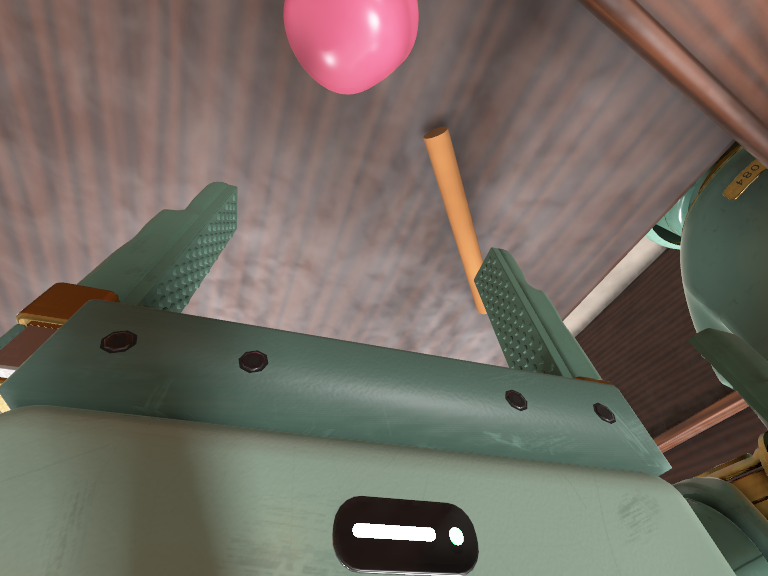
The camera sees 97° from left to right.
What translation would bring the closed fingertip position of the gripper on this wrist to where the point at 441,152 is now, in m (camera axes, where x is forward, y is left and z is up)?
(0.114, -0.052, 0.084)

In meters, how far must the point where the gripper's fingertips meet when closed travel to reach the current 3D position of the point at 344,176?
0.166

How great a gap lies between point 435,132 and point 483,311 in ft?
0.643

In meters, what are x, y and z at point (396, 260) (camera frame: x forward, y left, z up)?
(0.352, -0.013, 0.029)

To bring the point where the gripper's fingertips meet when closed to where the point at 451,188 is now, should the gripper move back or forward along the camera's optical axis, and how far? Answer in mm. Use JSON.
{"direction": "forward", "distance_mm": 132}

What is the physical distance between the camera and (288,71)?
0.247 m

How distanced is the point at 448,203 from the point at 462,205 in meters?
0.012

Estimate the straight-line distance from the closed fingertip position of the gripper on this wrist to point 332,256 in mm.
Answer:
203

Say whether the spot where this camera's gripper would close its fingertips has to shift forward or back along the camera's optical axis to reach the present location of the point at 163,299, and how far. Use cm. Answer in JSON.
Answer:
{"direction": "back", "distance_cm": 6.3}

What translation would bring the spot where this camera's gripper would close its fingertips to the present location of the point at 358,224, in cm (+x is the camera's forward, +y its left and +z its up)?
(17.5, 1.7, 3.9)

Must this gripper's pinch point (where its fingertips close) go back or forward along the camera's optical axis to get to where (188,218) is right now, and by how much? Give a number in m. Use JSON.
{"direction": "back", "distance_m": 0.044}

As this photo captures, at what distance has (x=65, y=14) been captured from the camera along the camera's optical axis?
225mm

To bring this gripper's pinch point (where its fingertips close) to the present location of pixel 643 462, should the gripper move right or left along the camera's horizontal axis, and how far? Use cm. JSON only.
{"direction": "right", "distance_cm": 5.6}

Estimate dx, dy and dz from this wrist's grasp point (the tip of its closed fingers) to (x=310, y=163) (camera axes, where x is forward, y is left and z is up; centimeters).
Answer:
(13.8, 5.6, 8.4)

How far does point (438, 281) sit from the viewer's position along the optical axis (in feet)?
1.215

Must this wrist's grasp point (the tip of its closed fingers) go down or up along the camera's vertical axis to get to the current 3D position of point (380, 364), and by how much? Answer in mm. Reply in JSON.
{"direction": "down", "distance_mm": 37}

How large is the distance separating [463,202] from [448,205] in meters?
0.013

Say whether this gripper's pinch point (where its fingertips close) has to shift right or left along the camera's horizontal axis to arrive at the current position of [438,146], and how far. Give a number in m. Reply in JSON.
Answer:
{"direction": "right", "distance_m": 0.049}

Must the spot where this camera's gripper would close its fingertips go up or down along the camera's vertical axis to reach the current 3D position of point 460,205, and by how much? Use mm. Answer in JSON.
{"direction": "up", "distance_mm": 49}

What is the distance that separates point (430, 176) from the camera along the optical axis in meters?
0.297
